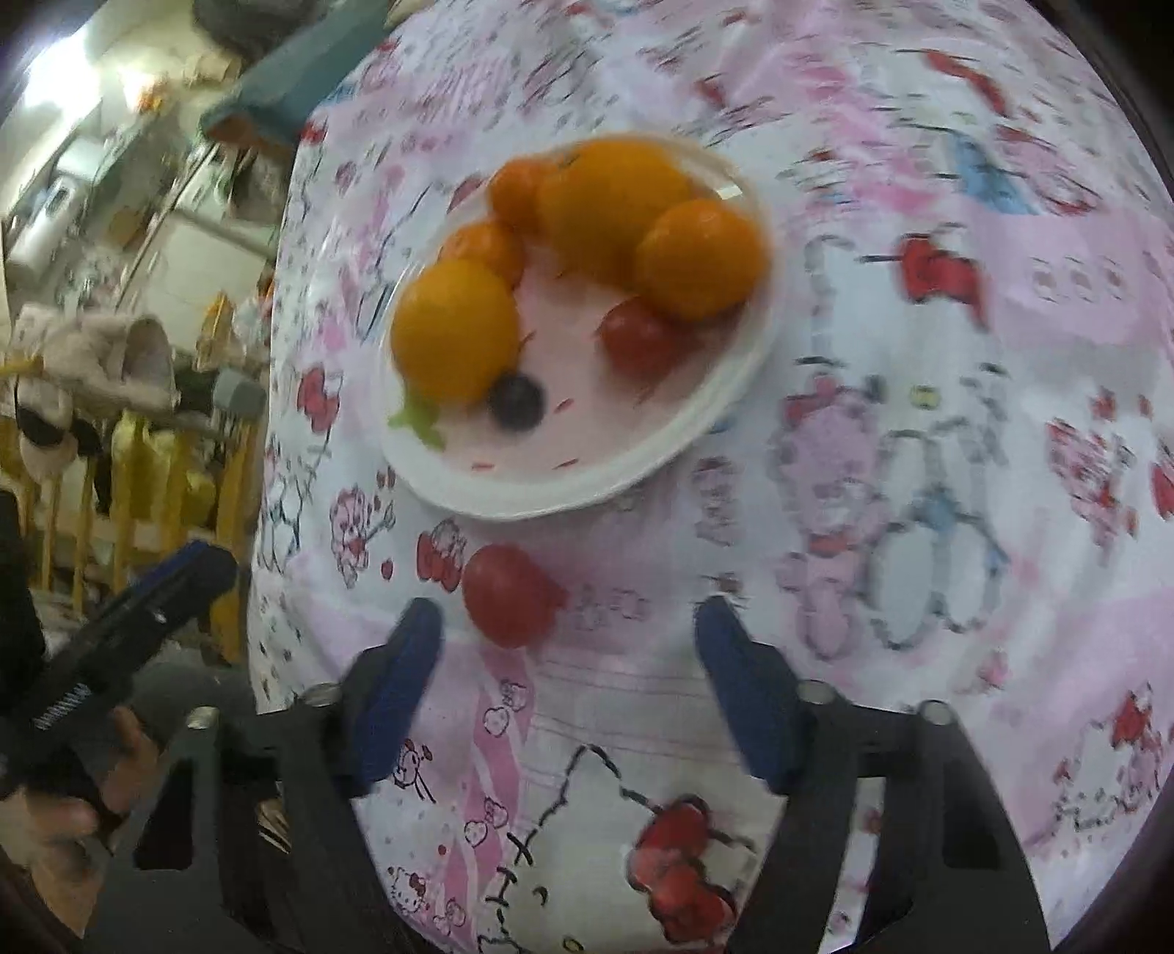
**Question:** Does the dark berry at x=515, y=398 have a width larger than 0.01 meters?
**Answer:** yes

**Question:** Let me know the depth of the dark berry at x=515, y=398.
**Answer:** 0.178 meters

**Question:** What's the distance to the small red tomato at x=642, y=343 from the camera position?
**Answer:** 0.147 meters

